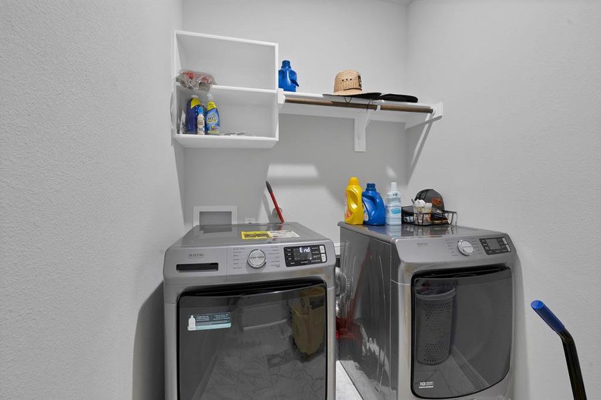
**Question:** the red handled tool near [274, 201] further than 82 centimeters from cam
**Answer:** yep

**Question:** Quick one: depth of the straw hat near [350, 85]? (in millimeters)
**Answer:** 1738 millimeters

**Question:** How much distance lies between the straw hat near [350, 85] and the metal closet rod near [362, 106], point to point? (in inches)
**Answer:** 5 inches

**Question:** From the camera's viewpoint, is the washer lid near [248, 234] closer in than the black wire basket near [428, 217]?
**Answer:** yep

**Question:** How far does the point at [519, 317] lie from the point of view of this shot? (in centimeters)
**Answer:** 138 centimeters

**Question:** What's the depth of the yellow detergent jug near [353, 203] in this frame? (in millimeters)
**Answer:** 1709 millimeters

